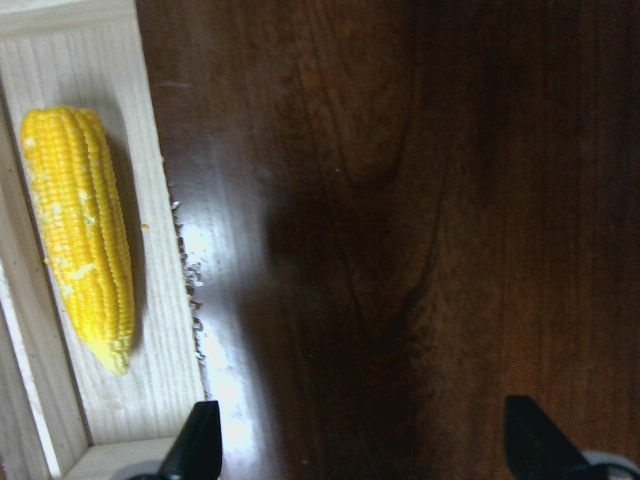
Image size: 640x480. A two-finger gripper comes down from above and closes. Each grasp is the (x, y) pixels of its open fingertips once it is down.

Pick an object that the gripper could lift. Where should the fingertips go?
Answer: [[42, 261], [159, 235]]

